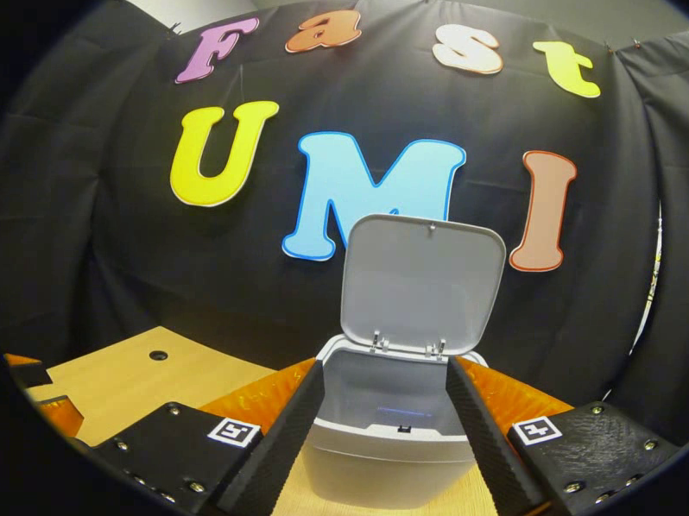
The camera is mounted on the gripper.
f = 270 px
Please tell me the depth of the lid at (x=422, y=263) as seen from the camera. Roughly 30.5 cm
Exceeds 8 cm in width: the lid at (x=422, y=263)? Yes
